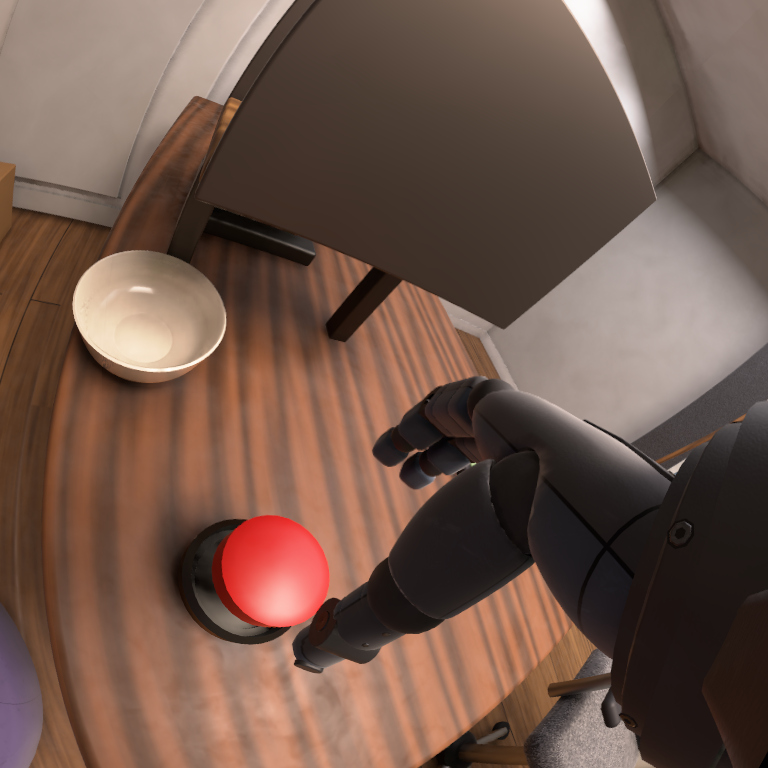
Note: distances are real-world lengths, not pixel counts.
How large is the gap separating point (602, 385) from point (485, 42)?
264.6 centimetres

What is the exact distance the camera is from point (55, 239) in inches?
37.31

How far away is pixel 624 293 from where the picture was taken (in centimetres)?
219.4

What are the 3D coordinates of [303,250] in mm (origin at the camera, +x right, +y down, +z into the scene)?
(-127, -211, 532)

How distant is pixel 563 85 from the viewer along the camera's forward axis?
0.151 meters

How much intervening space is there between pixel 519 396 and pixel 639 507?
5.5cm

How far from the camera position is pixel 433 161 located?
191 mm

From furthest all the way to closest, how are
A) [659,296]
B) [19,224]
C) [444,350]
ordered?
[659,296] > [19,224] > [444,350]

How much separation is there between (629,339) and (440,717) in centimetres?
263.3

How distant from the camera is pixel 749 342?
1453mm

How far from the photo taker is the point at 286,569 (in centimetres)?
19.2

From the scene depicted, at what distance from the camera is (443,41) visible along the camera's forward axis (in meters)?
0.124

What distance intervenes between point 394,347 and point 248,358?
272 mm

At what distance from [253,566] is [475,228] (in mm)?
274

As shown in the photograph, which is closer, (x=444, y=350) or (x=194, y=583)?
(x=194, y=583)

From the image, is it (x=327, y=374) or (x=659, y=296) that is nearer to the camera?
(x=327, y=374)

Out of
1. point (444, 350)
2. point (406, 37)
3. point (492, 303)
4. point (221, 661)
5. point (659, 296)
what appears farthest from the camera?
point (659, 296)

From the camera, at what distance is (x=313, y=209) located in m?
0.200

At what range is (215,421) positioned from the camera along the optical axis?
0.312 metres

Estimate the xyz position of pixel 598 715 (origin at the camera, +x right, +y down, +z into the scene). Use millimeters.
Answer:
(567, 877, 532)

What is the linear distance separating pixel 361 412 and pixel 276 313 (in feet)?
0.563

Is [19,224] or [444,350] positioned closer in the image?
[444,350]

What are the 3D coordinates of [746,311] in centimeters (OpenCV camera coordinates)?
(239.8, -48.0, 147.0)
